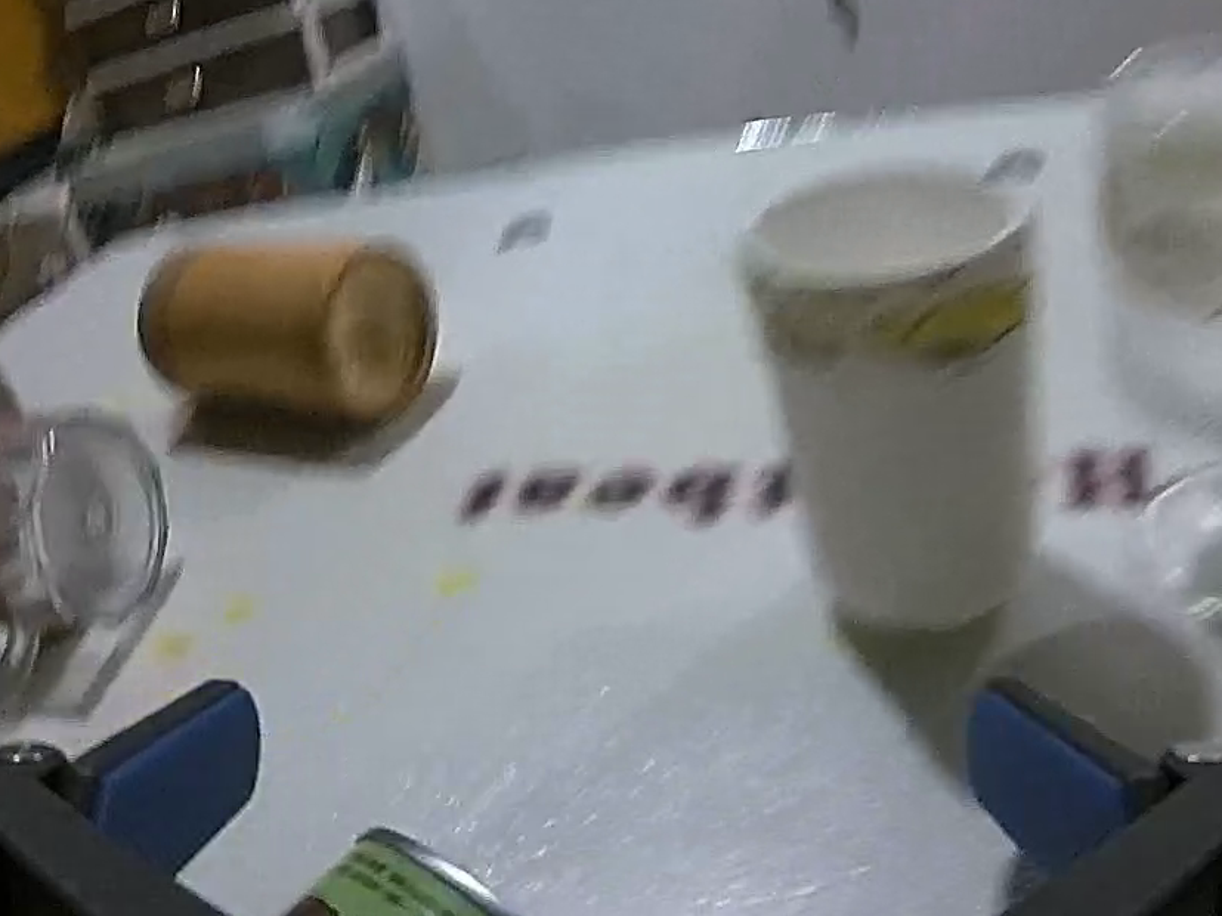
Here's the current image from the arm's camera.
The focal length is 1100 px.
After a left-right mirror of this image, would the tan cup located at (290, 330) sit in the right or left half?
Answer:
right
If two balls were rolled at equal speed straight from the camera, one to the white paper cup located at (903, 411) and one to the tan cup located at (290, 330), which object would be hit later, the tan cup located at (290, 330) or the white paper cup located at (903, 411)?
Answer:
the tan cup
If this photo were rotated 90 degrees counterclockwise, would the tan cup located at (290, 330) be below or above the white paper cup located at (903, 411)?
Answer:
below
